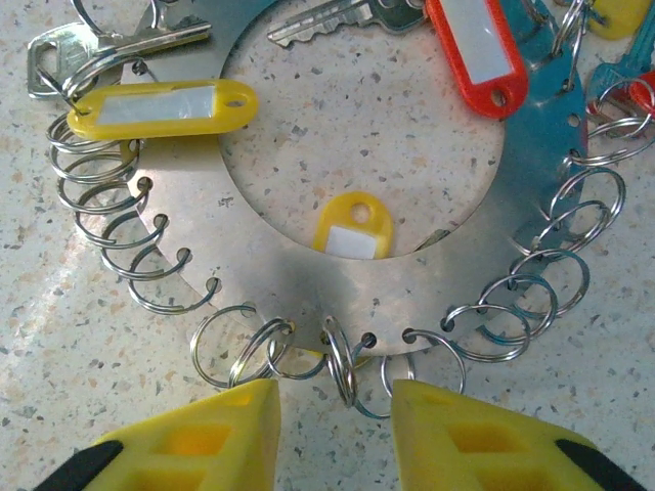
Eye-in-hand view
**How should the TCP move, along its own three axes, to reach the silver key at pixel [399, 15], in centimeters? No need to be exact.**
Shift 2cm right, 8cm up and 8cm forward.

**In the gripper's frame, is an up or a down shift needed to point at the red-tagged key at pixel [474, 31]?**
Move up.

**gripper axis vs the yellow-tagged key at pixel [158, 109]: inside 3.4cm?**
no

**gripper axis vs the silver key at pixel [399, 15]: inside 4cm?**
no

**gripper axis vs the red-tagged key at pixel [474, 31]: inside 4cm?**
no

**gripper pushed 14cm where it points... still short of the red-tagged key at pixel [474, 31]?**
no

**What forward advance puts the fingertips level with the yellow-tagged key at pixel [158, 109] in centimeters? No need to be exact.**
I'd say 4cm.

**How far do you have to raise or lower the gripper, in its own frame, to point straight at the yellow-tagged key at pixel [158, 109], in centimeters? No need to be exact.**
It's 6cm up in the gripper's frame.

